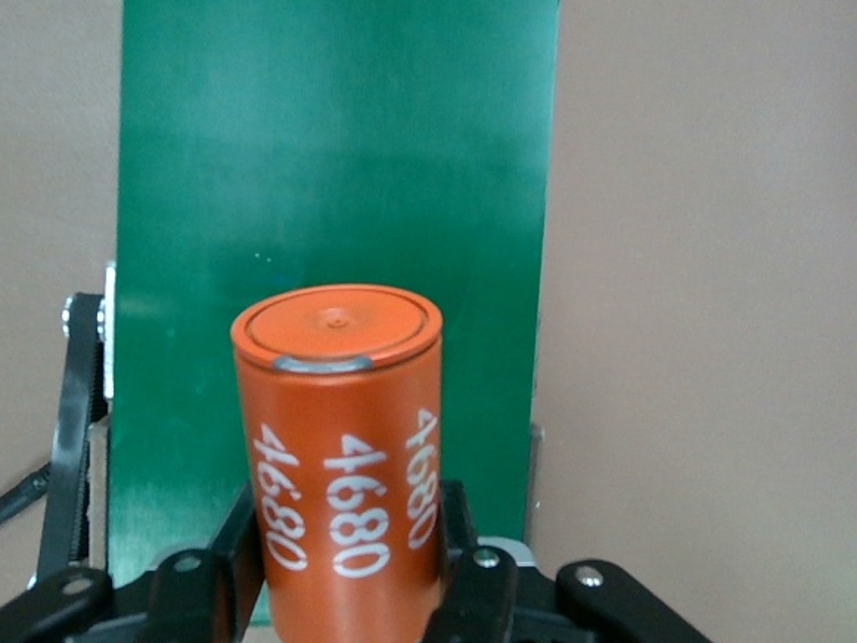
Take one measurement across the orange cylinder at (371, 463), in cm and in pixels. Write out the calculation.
Real span ≈ 4.2 cm
Endpoints: (250, 463), (438, 463)
Span in the image = 438 - 250 = 188 px
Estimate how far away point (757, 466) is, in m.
0.311
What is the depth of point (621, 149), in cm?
28.7
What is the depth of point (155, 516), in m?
0.198
